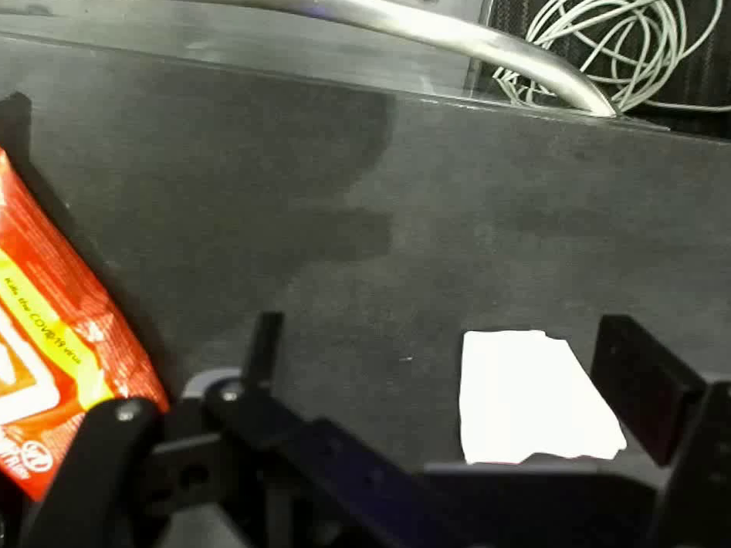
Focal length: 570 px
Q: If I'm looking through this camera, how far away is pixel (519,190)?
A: Approx. 379 mm.
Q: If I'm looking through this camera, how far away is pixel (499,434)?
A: Approx. 451 mm.
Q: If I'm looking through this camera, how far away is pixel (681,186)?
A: Approx. 386 mm.
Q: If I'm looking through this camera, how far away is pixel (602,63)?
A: Approx. 1186 mm.
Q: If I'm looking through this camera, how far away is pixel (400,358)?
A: Approx. 423 mm.
